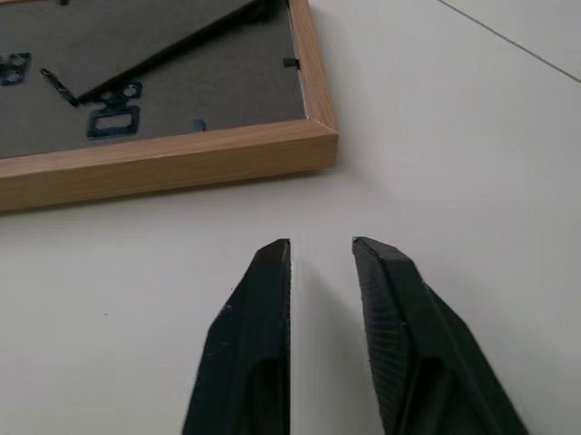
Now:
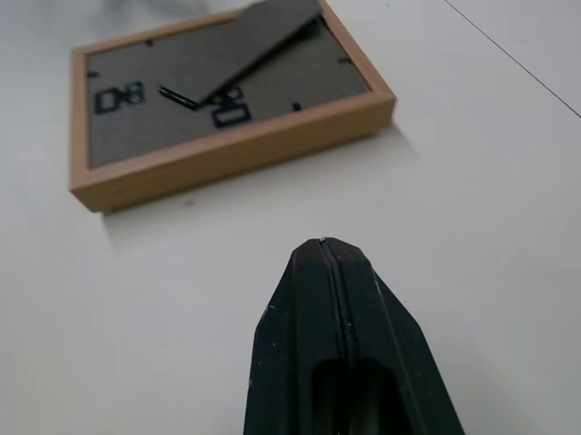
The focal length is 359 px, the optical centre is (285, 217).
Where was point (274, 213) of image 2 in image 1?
hidden
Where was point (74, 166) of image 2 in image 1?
out of view
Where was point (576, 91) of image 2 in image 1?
out of view
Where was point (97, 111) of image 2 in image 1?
out of view
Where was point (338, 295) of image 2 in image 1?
on the gripper
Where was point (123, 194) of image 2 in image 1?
out of view
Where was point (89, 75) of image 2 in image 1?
out of view
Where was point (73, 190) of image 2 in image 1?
out of view
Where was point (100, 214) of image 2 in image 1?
out of view
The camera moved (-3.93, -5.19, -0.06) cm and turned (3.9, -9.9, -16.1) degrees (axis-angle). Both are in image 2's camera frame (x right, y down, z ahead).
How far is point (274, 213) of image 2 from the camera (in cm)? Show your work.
Match in image 1: hidden, so can't triangulate
Depth ≈ 18.3 cm
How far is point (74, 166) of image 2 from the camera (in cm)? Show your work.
Match in image 1: out of view, so can't triangulate
Depth ≈ 17.5 cm
